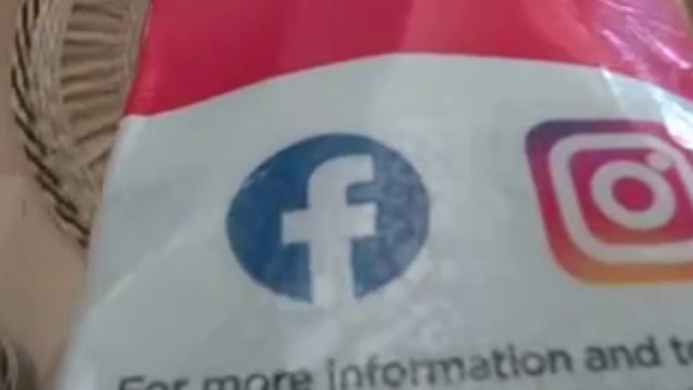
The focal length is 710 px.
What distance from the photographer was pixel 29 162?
0.424 meters

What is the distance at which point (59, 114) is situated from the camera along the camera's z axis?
43.9 centimetres

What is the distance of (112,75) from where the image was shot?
456 millimetres

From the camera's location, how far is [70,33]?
467 millimetres

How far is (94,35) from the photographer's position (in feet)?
1.536

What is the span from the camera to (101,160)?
16.88 inches

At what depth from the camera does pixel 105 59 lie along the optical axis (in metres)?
0.461
